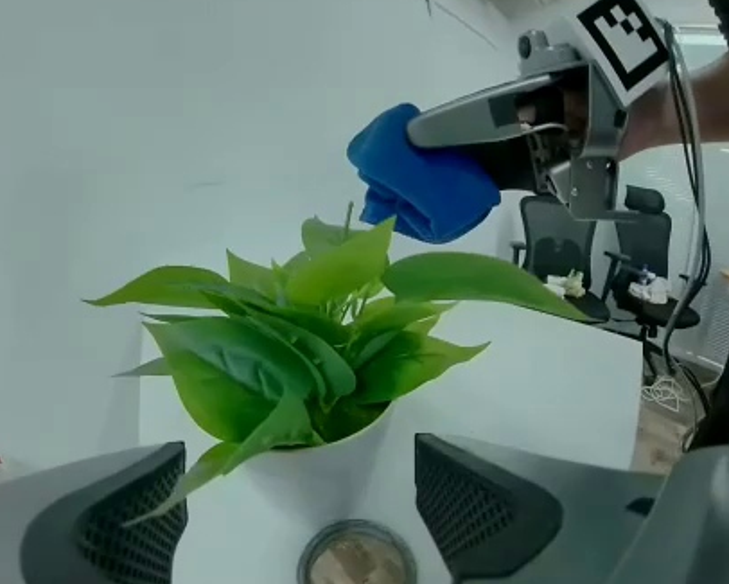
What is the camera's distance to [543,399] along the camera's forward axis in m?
0.383

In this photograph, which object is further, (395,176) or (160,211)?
(160,211)

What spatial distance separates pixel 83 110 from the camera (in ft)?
1.355

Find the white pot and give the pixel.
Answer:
[316,478]

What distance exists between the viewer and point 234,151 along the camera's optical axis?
0.735m

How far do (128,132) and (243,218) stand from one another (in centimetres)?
43.3

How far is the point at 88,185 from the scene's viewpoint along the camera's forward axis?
474 millimetres

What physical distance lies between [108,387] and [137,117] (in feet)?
2.669

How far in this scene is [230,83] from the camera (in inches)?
26.48

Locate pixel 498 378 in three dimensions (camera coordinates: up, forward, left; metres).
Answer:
(-0.131, 0.412, -0.216)

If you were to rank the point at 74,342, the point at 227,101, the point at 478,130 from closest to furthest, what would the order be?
the point at 478,130 → the point at 74,342 → the point at 227,101

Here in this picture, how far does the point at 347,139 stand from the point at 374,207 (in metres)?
0.922

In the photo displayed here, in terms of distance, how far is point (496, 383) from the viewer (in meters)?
0.406

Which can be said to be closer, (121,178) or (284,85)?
(121,178)

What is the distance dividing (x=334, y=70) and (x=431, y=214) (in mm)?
1045

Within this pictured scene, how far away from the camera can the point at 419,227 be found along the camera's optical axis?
0.768 feet

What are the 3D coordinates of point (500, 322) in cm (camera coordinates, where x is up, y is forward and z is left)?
(-5.2, 49.1, -25.0)

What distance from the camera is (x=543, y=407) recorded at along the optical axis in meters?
0.375
